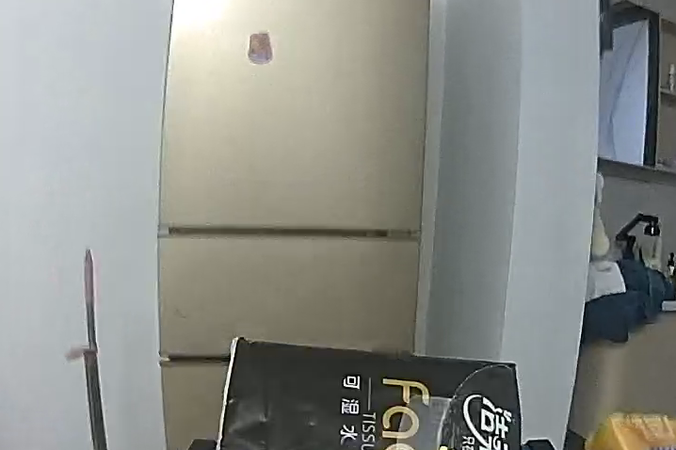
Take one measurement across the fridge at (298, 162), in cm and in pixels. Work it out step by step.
True size ≈ 50.9 cm
Opposite edges: (161, 157), (423, 167)
Apparent size = √((423 − 161)² + (167 − 157)²) = 262 px
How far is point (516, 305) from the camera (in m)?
1.346
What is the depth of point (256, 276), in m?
1.085
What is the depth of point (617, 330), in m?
1.400
